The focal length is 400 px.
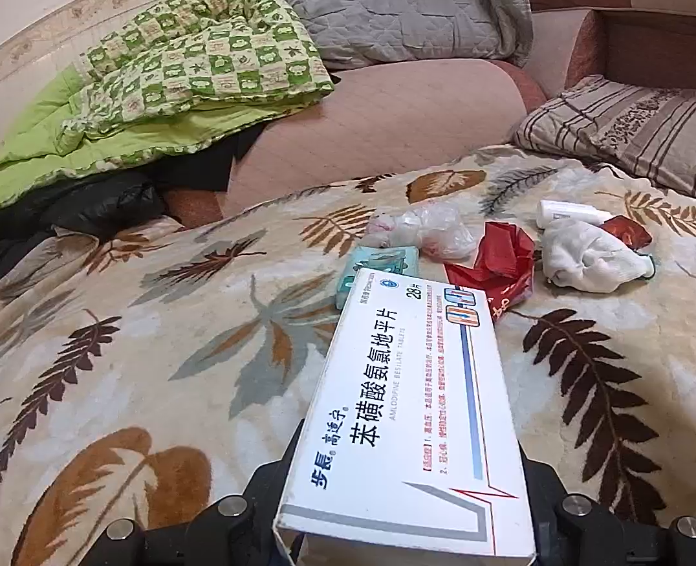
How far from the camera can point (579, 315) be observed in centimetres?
23.0

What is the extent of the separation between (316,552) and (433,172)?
1.961 ft

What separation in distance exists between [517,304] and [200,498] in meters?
0.23

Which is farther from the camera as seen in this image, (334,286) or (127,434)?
(334,286)

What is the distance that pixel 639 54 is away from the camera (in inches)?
23.57

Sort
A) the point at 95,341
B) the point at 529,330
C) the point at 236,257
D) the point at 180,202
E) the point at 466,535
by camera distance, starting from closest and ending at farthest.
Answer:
the point at 466,535
the point at 529,330
the point at 95,341
the point at 236,257
the point at 180,202

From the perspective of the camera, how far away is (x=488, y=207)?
41.5cm

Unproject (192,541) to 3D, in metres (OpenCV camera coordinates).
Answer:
(-0.033, 0.049, 0.062)

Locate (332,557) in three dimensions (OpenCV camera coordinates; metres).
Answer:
(-0.005, 0.056, 0.069)

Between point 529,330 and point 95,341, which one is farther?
point 95,341

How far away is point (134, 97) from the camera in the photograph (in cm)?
52.1

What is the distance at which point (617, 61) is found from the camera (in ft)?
2.18

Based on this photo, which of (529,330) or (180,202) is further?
(180,202)

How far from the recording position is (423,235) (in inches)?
12.76

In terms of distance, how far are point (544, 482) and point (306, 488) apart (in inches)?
2.13

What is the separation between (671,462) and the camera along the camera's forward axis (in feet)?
0.38

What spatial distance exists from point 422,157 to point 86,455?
657 mm

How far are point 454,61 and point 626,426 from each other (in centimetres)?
82.3

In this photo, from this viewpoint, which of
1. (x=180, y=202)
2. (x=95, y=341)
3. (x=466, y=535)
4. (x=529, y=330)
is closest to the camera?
(x=466, y=535)

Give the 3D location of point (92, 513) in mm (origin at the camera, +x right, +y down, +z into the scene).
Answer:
(-137, 110, 147)

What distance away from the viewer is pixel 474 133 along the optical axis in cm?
69.7

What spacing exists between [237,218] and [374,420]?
0.52m

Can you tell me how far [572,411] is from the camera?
0.527 feet
